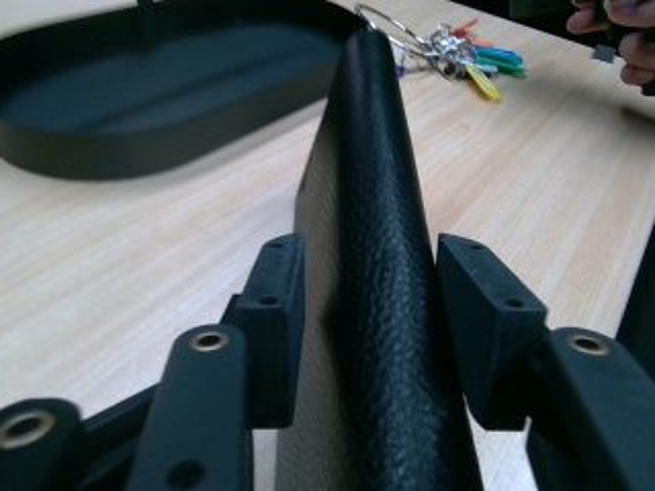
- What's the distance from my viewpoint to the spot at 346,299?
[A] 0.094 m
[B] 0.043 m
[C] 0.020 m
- [A] 0.094 m
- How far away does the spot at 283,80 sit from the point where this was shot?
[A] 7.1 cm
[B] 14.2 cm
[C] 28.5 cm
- [C] 28.5 cm
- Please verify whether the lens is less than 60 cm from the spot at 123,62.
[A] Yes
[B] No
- [A] Yes
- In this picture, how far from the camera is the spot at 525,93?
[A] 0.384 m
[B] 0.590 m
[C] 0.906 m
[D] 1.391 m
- [A] 0.384 m
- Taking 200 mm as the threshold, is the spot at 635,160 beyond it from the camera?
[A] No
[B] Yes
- [B] Yes
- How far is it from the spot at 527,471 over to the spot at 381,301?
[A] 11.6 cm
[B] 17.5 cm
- [A] 11.6 cm
